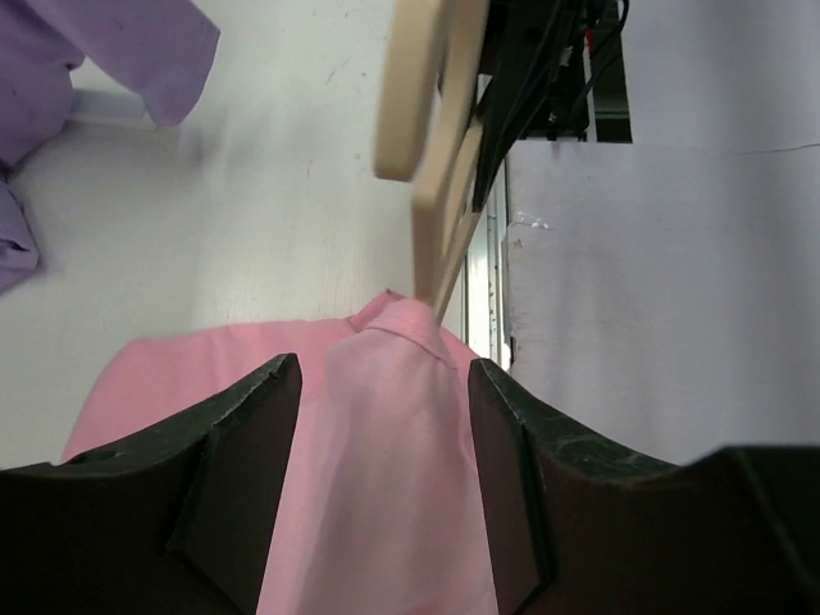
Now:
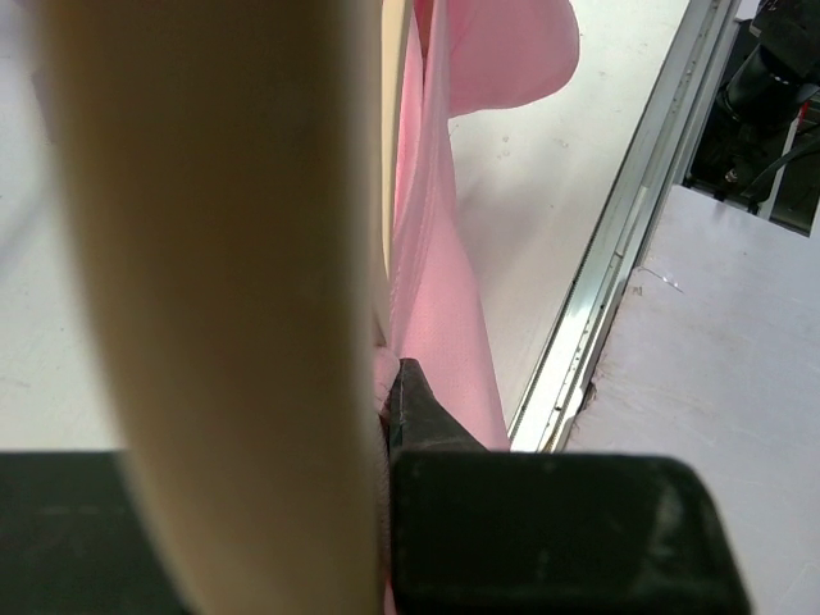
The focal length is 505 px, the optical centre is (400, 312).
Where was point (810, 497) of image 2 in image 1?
[707, 353]
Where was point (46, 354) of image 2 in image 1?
hidden
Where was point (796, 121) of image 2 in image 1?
[586, 49]
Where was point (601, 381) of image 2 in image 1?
[518, 332]
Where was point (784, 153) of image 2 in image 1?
[587, 80]
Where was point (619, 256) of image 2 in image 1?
[493, 218]
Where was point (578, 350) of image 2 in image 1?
[491, 312]
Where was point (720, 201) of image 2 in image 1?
[553, 141]
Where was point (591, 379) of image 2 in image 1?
[510, 334]
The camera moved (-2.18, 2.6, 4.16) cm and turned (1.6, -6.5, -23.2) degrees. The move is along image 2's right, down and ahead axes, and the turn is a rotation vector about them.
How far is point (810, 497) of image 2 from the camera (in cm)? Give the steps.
In image 1: (707, 353)
Lens distortion: small
Without the rotation = (707, 353) rotated by (-1.6, 6.5, 23.2) degrees = (743, 510)
Disparity in x = 743 − 810 = -67 px
Pixels from centre = 743 − 400 = 343 px
Depth = (focal length × move right − pixels from centre × move ahead) ÷ disparity = (505 × (-2.18) − 343 × 4.16) ÷ (-67) = (-1100.9 − 1426.88) ÷ (-67) = -2527.78 ÷ (-67) = 37.7 cm
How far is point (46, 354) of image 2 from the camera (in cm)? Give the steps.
In image 1: hidden, so can't triangulate
Estimated depth ≈ 43.1 cm
